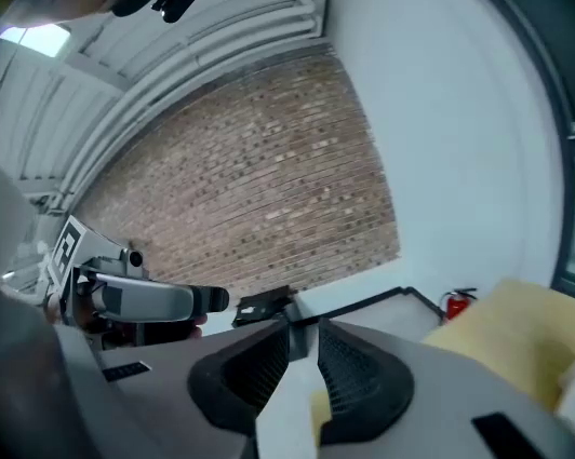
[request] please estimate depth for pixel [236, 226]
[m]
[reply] 1.38 m
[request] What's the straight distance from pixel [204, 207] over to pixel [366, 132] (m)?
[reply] 1.54 m
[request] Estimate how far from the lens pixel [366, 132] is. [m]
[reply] 1.17 m
